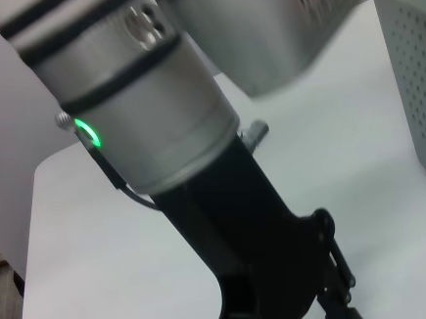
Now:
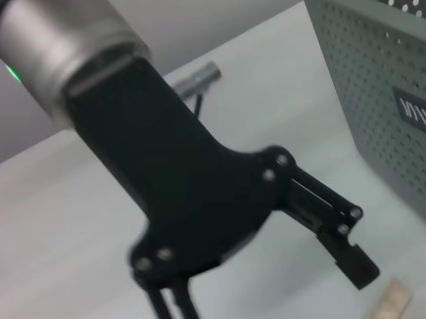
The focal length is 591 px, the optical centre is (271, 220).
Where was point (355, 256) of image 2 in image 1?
moved
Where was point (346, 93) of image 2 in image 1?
[413, 101]
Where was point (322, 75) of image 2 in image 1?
[382, 81]
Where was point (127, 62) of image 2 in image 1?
moved
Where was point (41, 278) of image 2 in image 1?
[93, 271]
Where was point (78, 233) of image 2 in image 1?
[130, 228]
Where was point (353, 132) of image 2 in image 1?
[415, 141]
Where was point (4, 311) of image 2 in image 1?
[55, 302]
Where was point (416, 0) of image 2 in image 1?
out of view
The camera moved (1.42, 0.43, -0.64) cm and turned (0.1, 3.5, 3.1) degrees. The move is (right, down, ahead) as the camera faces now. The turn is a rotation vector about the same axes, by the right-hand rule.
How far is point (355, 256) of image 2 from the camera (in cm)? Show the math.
In image 1: it moved, so can't triangulate
Estimated depth ≈ 27.3 cm
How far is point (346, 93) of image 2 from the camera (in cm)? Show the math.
In image 1: (413, 101)
Lens distortion: small
Corrected for the turn = (413, 101) rotated by (-0.1, -3.5, -3.1) degrees = (369, 97)
Disparity in x = 369 - 346 = 23 px
Pixels from centre = 369 - 271 = 98 px
Depth = (focal length · move right - pixels from centre · move ahead) / disparity = (591 · 1.42 - 98 · (-0.64)) / 23 = (839.22 - (-62.72)) / 23 = 901.94 / 23 = 39.2 cm
